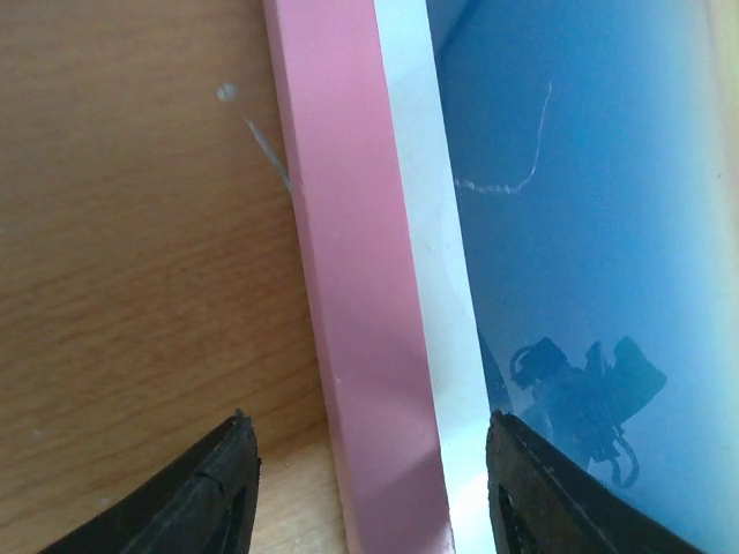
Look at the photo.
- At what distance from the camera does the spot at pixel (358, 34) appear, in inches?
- 3.5 inches
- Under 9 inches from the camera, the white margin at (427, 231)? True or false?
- True
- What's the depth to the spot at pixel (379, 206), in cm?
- 8.9 centimeters
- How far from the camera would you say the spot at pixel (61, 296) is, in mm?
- 97 millimeters
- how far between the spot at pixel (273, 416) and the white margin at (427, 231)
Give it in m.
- 0.059 meters
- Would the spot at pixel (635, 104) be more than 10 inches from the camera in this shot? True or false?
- False
